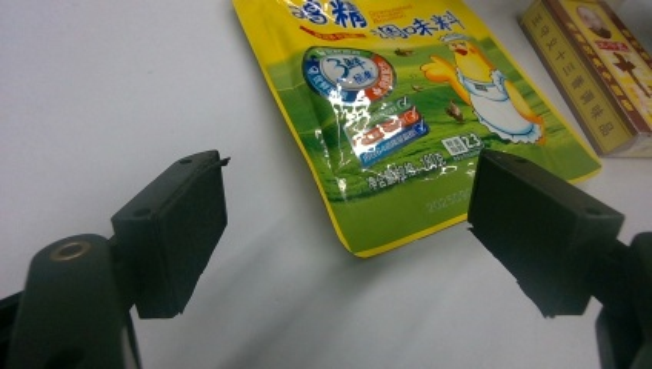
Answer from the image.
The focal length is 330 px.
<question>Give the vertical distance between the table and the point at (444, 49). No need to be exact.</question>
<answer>2 cm</answer>
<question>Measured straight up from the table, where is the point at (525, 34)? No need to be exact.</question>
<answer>0 cm</answer>
